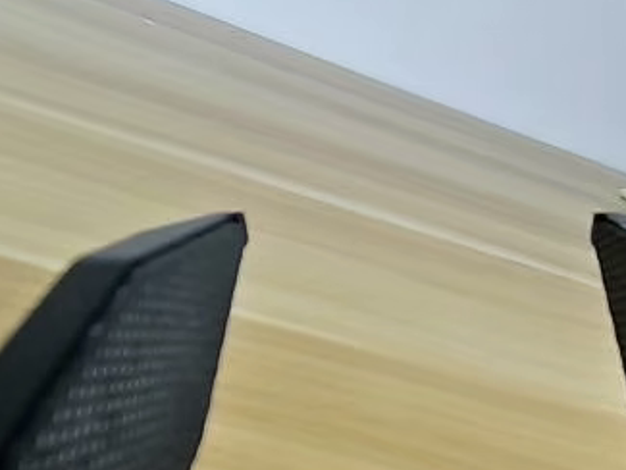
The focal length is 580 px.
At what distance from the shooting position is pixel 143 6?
53.6 cm

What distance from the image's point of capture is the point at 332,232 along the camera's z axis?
282mm

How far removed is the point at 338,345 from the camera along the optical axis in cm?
20.4

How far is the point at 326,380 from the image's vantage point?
0.187 meters

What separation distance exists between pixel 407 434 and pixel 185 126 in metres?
0.218

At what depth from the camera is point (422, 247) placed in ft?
0.989

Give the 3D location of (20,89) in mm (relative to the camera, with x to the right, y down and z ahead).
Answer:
(-144, -72, 297)

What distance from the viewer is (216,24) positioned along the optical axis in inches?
23.05

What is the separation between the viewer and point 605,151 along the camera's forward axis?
2.181 feet

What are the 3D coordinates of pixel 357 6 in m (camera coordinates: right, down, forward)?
(0.045, -0.233, 0.578)

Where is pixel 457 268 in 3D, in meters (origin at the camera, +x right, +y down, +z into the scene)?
(0.073, 0.017, 0.294)

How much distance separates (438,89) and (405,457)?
52.4 centimetres

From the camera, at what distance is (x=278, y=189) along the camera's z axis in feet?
0.993

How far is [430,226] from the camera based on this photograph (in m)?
0.328

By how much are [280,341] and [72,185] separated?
4.28 inches

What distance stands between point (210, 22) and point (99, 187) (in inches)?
15.43
